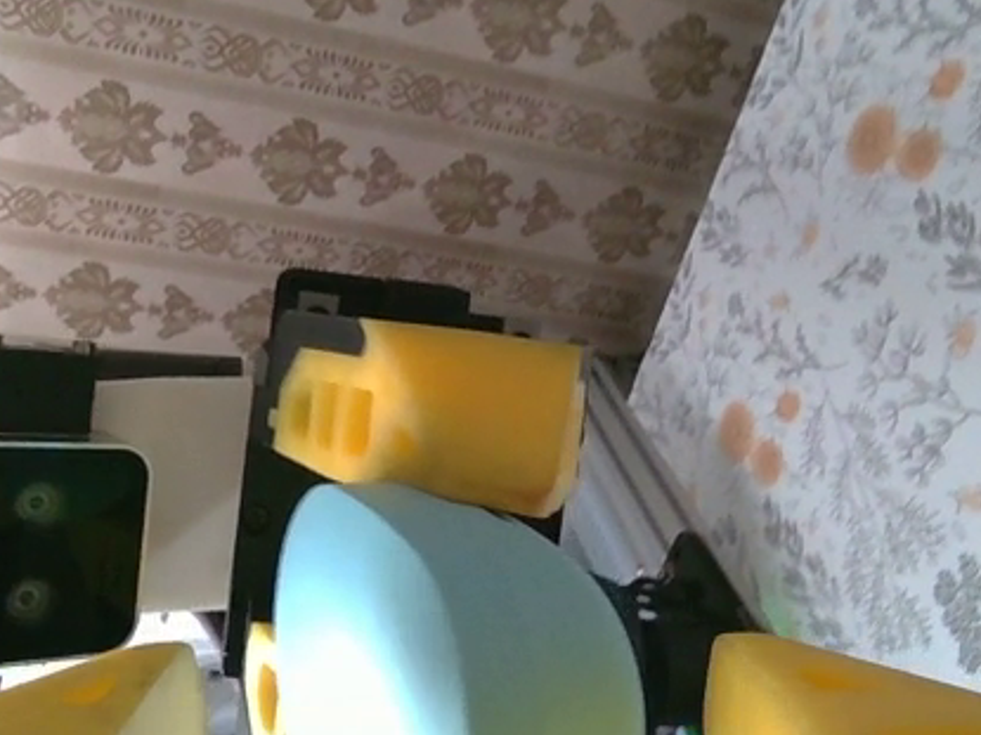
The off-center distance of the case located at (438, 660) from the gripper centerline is 2 millimeters to the left.
